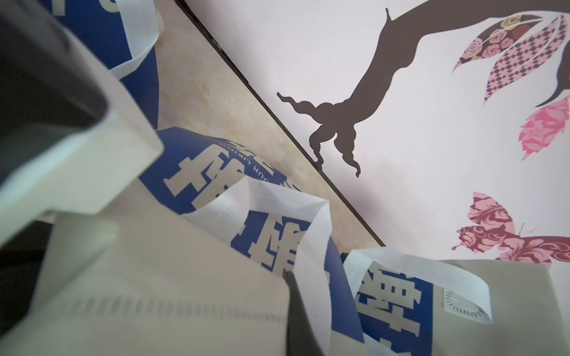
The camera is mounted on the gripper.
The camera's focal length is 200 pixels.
- nearest pick (the spot at pixel (81, 17), the spot at pixel (343, 81)): The spot at pixel (81, 17)
- the spot at pixel (81, 17) ↔ the spot at pixel (388, 132) distance: 16.6 inches
- the spot at pixel (393, 123) z-depth: 14.3 inches
- range the spot at pixel (343, 81) to the spot at pixel (393, 123): 4.5 inches
- depth excess of the spot at pixel (338, 180) over the spot at pixel (388, 132): 4.4 inches
- lens-to-spot at pixel (345, 62) distance: 13.9 inches
- the spot at pixel (406, 193) depth: 16.4 inches
